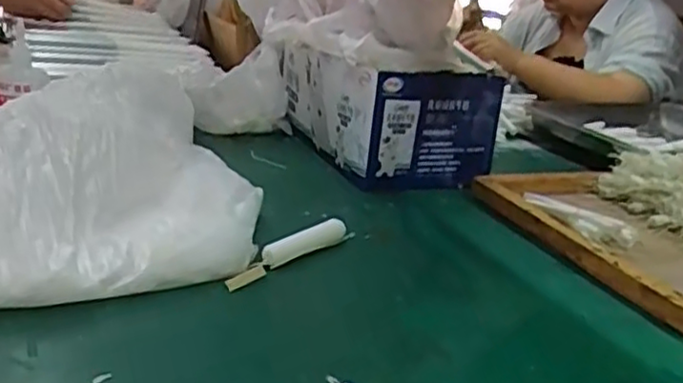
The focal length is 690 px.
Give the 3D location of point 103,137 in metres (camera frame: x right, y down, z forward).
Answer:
(-0.179, -0.041, 0.516)

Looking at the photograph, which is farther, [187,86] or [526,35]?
[526,35]

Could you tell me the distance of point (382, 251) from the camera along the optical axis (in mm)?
597

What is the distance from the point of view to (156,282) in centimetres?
47.8

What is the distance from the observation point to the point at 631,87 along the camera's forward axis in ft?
4.431

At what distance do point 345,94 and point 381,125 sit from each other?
0.065m

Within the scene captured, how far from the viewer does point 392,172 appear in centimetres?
74.8

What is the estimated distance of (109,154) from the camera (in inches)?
20.62

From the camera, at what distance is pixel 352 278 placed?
21.26 inches

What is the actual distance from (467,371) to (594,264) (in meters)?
0.205

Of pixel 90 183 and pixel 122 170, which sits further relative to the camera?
pixel 122 170

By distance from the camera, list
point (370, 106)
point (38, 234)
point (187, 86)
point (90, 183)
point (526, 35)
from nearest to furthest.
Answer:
1. point (38, 234)
2. point (90, 183)
3. point (370, 106)
4. point (187, 86)
5. point (526, 35)

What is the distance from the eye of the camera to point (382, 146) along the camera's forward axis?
2.390 ft

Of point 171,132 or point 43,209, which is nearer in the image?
point 43,209

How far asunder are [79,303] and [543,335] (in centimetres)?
31.9

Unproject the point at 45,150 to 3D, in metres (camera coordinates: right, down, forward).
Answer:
(-0.210, -0.029, 0.486)

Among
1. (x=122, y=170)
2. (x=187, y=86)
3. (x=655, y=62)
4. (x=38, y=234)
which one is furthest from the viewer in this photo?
(x=655, y=62)

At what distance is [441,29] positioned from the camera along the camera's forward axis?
2.483ft

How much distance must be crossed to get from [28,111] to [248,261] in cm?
19.3

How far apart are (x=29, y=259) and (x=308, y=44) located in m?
0.481

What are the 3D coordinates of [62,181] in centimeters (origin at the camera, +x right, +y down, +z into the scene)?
(-19.4, -0.7, 47.8)

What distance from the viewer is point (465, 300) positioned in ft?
1.734

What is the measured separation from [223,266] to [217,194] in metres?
0.077
